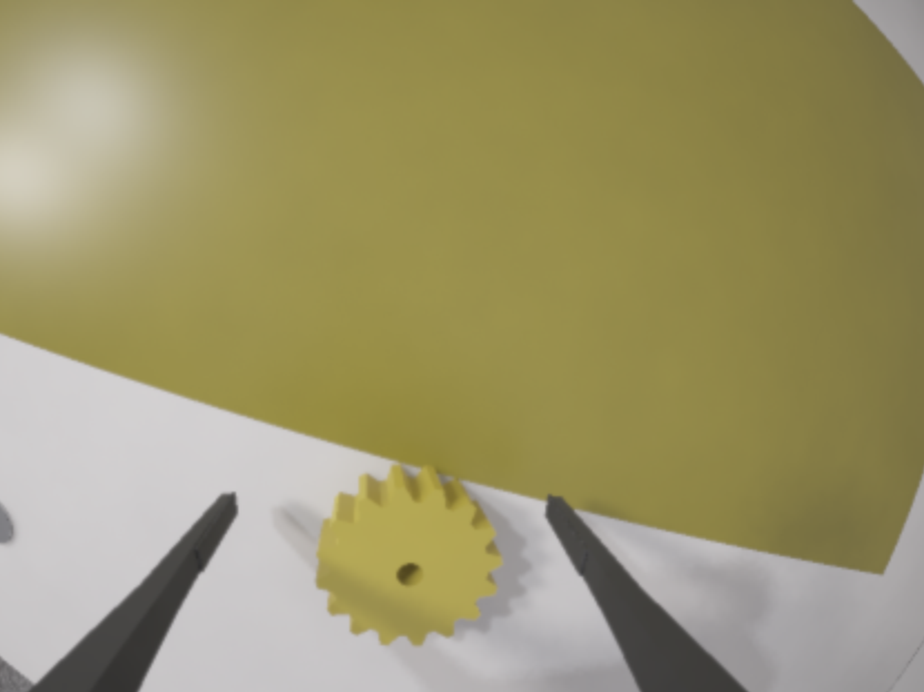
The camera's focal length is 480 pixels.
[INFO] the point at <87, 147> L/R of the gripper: left
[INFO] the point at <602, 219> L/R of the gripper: right
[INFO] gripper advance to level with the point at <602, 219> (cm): 2.8
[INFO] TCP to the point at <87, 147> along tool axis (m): 0.020
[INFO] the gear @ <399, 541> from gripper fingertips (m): 0.010
